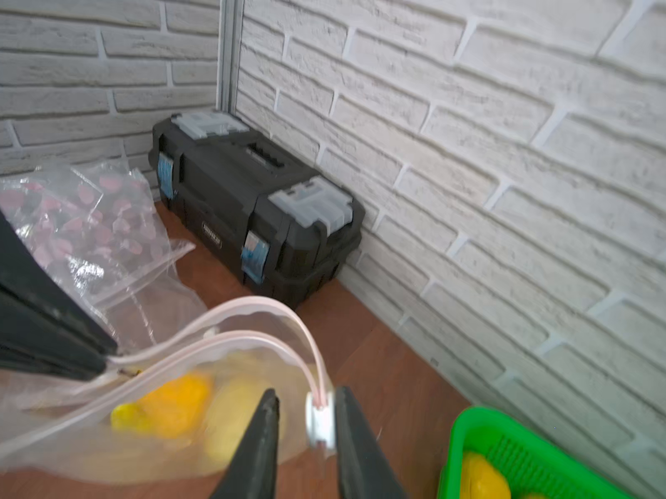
Looking at this photo, is the spot at pixel (x=428, y=188) farther from the camera than the spot at pixel (x=281, y=135)? Return JSON.
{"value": false}
What's the camera's distance to the spot at pixel (x=254, y=134), in inches? Return JSON.
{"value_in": 21.9}
Judging by depth only, is the spot at pixel (x=341, y=336) nearer to the viewer than the spot at pixel (x=497, y=225)? Return JSON.
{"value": false}
the depth at the spot at pixel (x=290, y=93), in inches? Return JSON.
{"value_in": 22.3}
Depth reading at the spot at pixel (x=483, y=371), in inches? Return JSON.
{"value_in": 20.3}
Between the spot at pixel (x=290, y=93) and the spot at pixel (x=497, y=225), how far is it, in inches? Return JSON.
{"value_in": 17.5}
